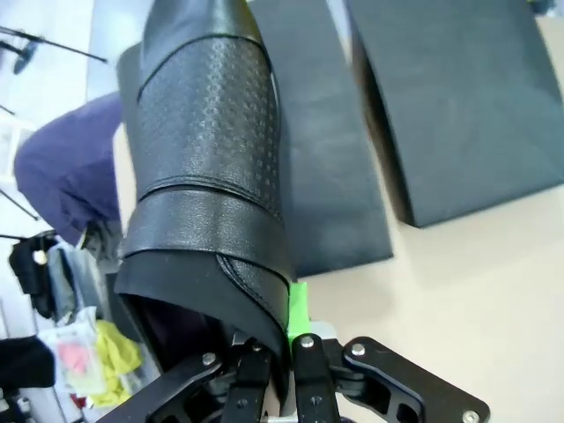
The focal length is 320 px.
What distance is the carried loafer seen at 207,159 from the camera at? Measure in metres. 0.107 m
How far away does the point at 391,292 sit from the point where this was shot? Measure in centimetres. 31.2 cm
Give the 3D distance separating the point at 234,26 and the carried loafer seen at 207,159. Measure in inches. 2.5 in
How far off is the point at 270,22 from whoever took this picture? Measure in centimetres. 24.5 cm
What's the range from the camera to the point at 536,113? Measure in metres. 0.230 m
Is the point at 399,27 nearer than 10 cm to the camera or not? no
